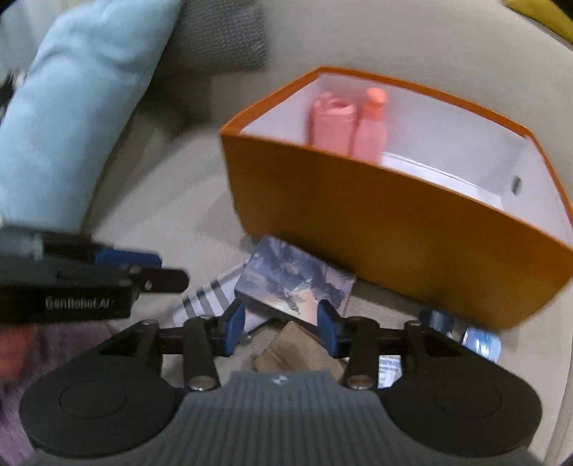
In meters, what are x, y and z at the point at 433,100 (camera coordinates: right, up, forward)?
(0.164, 0.168, 0.246)

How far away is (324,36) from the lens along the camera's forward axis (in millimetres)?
261

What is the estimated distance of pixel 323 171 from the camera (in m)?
0.17

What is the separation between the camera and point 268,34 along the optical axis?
278 mm

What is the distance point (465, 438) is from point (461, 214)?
0.13 meters

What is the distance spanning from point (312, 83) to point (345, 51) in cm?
6.2

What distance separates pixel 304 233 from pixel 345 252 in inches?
1.46

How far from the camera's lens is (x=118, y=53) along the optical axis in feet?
0.69

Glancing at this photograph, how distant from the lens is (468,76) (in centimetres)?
20.7

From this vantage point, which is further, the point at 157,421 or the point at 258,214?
the point at 258,214

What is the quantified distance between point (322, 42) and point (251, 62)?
0.358ft

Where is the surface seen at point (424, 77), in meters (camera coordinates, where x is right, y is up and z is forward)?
(0.153, 0.193, 0.236)

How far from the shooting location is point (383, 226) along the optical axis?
0.17 m

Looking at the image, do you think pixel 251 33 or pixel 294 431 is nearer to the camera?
pixel 294 431

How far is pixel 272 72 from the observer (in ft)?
1.07

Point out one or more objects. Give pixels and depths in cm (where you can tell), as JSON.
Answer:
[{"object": "orange box", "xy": [394, 222], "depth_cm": 16.8}, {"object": "brown packet", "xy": [297, 347], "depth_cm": 17.8}, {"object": "pink cup", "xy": [331, 121], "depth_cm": 28.0}, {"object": "plaid tin", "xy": [206, 301]}, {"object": "pink pump bottle", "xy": [370, 125], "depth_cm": 27.8}, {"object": "light blue cushion", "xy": [72, 118]}]

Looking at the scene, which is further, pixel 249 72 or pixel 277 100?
pixel 249 72

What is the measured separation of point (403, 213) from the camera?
159mm
